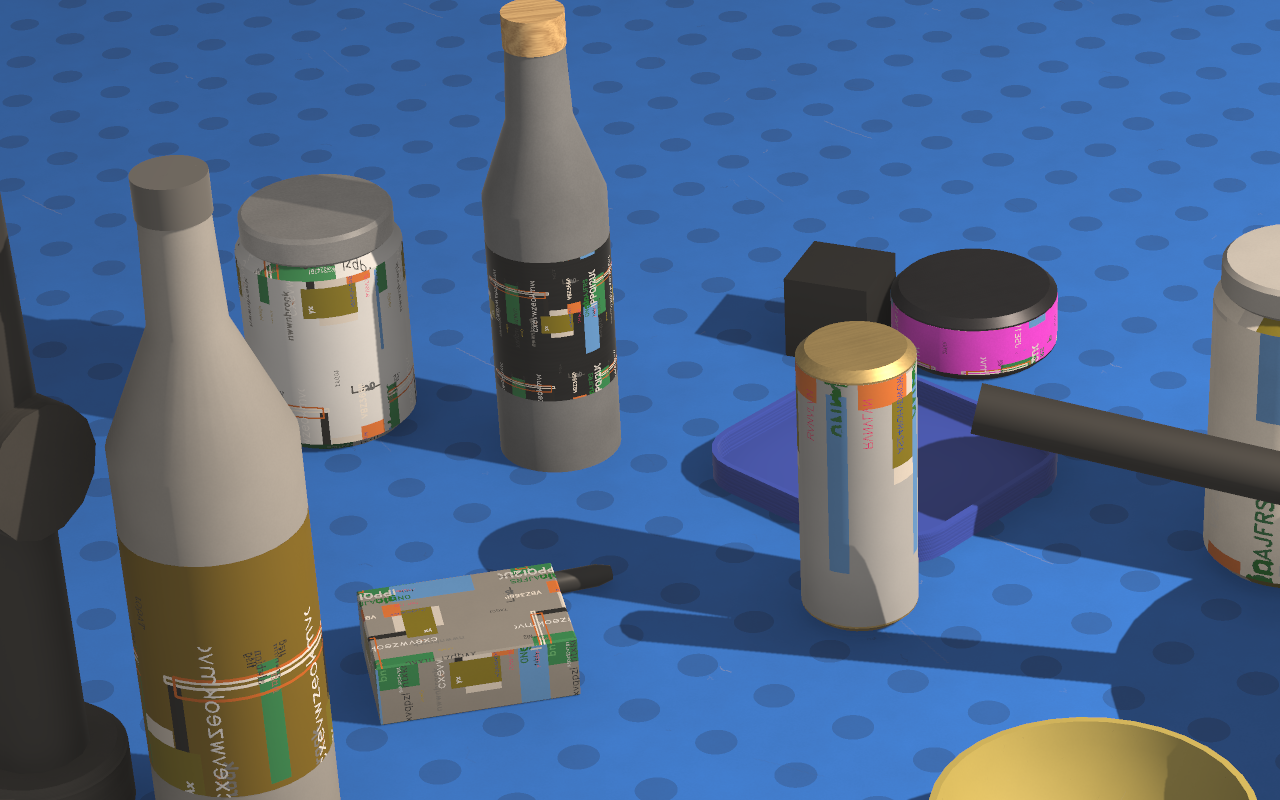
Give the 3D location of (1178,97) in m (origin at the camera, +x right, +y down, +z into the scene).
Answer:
(0.317, -0.178, 1.995)

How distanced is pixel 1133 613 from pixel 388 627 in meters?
0.334

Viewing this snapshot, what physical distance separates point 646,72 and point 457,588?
62.5cm

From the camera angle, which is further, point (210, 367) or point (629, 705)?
point (629, 705)

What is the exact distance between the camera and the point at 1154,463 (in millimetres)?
1402

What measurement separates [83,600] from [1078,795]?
481 millimetres

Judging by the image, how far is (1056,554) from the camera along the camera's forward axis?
156.8 cm

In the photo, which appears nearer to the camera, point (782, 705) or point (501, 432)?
point (782, 705)

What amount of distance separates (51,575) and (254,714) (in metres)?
0.100

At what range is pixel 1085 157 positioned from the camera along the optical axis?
1.930m

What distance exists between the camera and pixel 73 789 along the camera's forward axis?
1.388 metres

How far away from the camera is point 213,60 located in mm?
2106

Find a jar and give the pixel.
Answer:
(328, 305)

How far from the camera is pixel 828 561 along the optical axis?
1.502 metres

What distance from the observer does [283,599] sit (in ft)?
4.373

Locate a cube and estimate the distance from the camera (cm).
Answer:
(836, 289), 171.3 cm

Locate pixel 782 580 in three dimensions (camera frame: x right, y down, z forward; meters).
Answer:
(0.066, 0.083, 1.560)

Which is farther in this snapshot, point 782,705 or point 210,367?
point 782,705

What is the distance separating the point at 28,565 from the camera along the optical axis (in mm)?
1349
